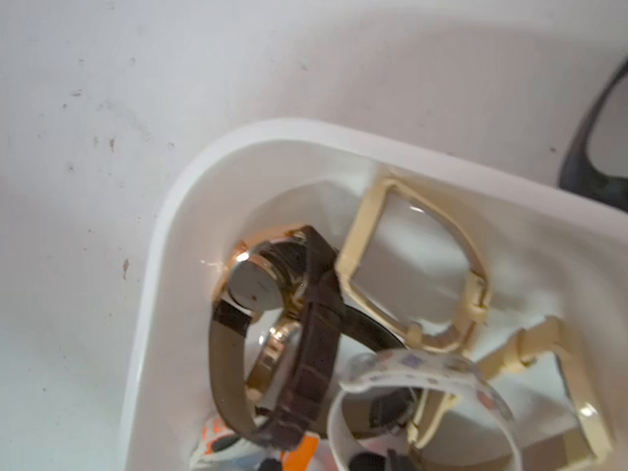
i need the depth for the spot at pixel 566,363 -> 4.8 inches.
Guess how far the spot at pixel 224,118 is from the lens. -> 7.8 inches.
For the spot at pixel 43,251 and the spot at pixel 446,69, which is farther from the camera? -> The spot at pixel 43,251.
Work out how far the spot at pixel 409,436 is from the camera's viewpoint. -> 5.5 inches.
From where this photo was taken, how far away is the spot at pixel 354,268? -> 5.5 inches.
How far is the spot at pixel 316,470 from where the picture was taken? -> 7.1 inches.
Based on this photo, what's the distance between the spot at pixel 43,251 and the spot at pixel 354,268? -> 8.3 inches.
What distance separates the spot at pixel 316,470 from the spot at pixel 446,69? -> 6.6 inches.
